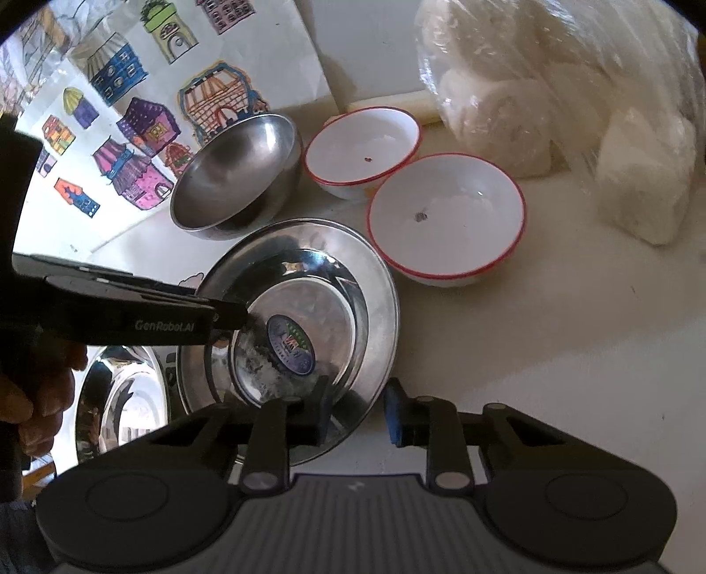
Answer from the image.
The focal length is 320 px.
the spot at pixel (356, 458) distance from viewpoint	0.171 meters
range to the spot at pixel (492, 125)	0.175 meters
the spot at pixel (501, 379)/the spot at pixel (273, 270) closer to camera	the spot at pixel (501, 379)
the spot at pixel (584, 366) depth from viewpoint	0.148 meters
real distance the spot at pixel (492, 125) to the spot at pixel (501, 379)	0.156 meters
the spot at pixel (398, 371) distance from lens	0.184 meters
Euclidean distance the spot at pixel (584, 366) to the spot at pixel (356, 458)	0.139 meters
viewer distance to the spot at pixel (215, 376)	0.194 meters
